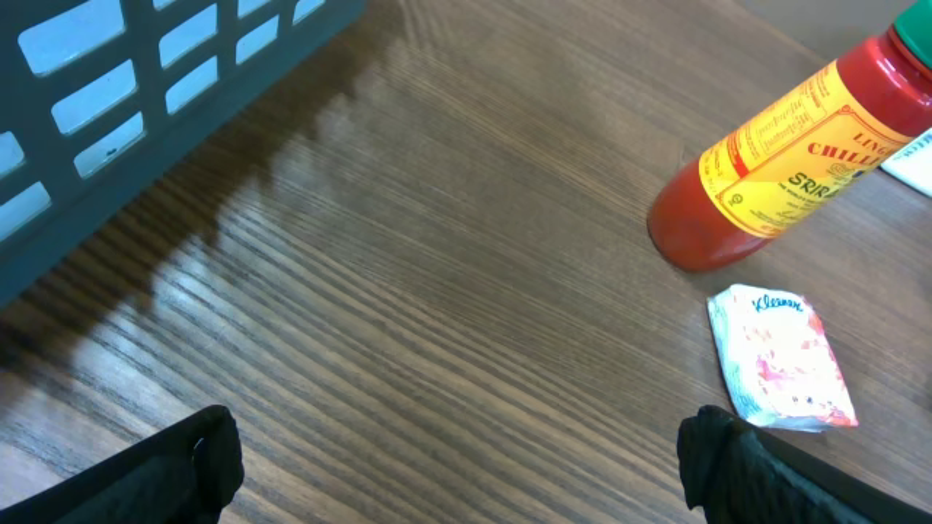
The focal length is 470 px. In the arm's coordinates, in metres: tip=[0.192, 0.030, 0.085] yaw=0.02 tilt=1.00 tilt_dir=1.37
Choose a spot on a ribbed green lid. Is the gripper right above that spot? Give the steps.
Ribbed green lid: pixel (907, 28)
Going straight down, the gripper lands at: (376, 475)
Offset right in the image ≈ 0.162 m
Offset up in the image ≈ 0.148 m
Image right, in the arm's axes = (cos(yaw), sin(yaw)) = (cos(0.02), sin(0.02)) = (1.000, 0.020)
Image up, in the arm's axes = (-sin(yaw), cos(yaw)) = (-0.020, 1.000)
Move = offset right × image right + offset up × image up = 0.162 × (1.000, 0.020) + 0.148 × (-0.020, 1.000) = (0.159, 0.151) m
New position = tip + move = (0.192, 0.030) + (0.159, 0.151) = (0.351, 0.181) m
Length of the move = √(0.159² + 0.151²) = 0.219 m
Lined up (within 0.02 m)? 0.219 ≥ 0.02, so no
